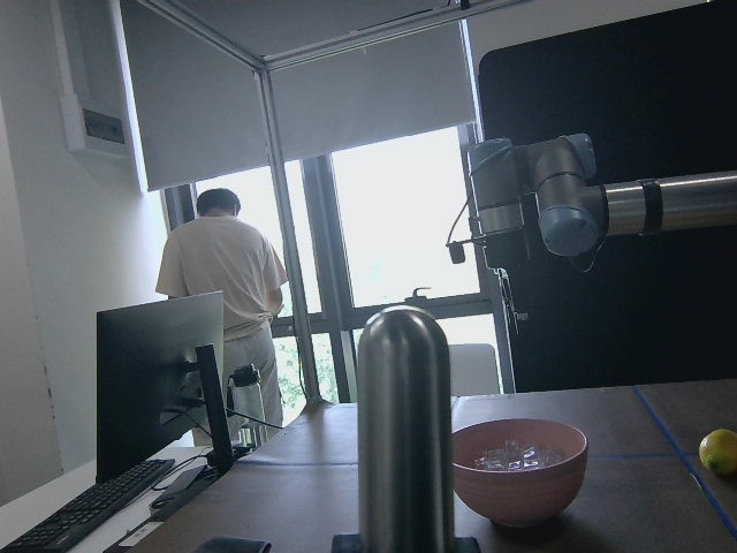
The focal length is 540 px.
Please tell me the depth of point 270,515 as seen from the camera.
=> I'd estimate 84.1 cm.
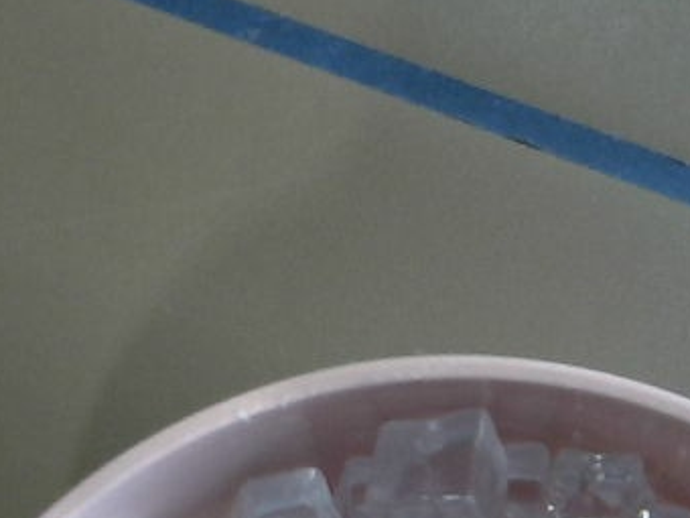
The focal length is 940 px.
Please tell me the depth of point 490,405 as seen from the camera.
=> I'd estimate 18.0 cm.
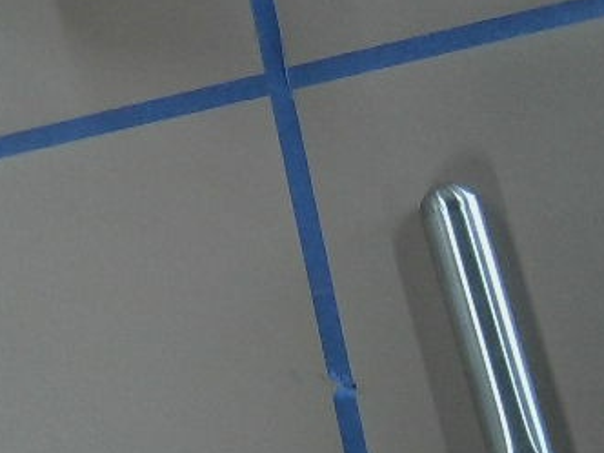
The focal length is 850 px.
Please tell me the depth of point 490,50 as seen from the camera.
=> I'd estimate 37.3 cm.
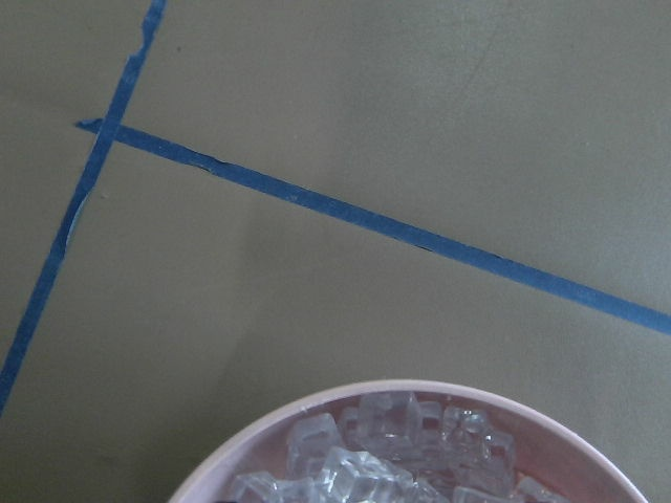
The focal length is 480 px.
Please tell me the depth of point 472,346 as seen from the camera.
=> I'd estimate 26.2 cm.
